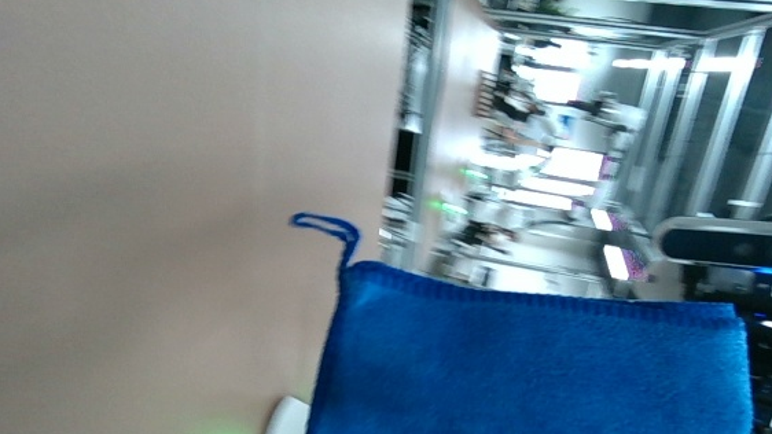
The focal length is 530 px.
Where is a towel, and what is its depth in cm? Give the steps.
Position in the image: (443, 375)
Edges: (313, 405), (751, 413)
Apparent size = sqrt((751 - 313)**2 + (413 - 405)**2) = 438 px
Actual size ~ 14.8 cm
Distance = focal length * actual size / apparent size = 530 * 14.8 / 438 = 17.9 cm
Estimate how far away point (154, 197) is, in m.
0.525
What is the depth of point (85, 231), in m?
0.447
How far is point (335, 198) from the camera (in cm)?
104.6
